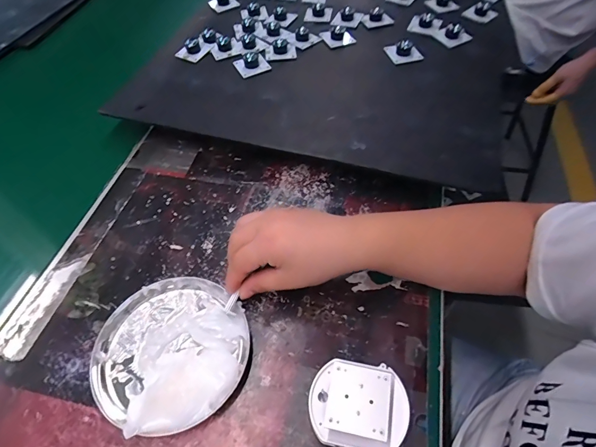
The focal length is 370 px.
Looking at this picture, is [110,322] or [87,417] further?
[110,322]

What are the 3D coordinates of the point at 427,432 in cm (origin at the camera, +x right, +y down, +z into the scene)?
(9.8, 15.9, 27.8)

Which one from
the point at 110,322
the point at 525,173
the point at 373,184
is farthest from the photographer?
the point at 525,173

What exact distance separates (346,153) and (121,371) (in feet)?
0.998

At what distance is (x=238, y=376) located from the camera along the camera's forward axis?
0.297 metres

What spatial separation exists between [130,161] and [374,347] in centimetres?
36.4

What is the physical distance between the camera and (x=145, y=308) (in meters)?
0.343

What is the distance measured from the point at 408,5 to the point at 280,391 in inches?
26.04

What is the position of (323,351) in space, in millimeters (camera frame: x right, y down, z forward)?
(22, 110, 315)

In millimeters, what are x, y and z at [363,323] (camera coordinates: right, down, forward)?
(59, 90, 331)

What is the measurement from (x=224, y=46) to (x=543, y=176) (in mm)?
1214

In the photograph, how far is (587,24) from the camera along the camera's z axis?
2.790 ft

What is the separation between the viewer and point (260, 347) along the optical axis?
321mm

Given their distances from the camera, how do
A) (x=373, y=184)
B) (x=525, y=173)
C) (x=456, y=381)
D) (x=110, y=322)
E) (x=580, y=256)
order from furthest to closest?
(x=525, y=173) → (x=456, y=381) → (x=373, y=184) → (x=110, y=322) → (x=580, y=256)

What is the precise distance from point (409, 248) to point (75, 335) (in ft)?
1.002

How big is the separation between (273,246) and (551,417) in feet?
0.749

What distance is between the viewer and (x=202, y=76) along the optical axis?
1.648 ft

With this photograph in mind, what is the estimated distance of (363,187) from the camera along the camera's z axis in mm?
427

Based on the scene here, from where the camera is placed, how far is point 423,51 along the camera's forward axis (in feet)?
1.711

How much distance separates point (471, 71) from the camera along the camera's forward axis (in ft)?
1.752

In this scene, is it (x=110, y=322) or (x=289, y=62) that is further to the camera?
(x=289, y=62)

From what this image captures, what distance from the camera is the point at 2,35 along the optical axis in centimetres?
66.7
